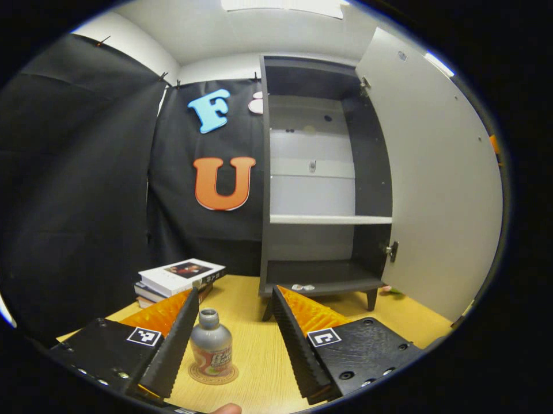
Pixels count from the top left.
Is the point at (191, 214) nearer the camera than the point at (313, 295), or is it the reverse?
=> the point at (313, 295)
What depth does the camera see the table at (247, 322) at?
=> 16.4 in
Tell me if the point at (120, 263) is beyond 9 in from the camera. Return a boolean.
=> true
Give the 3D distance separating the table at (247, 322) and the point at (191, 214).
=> 23.3 in
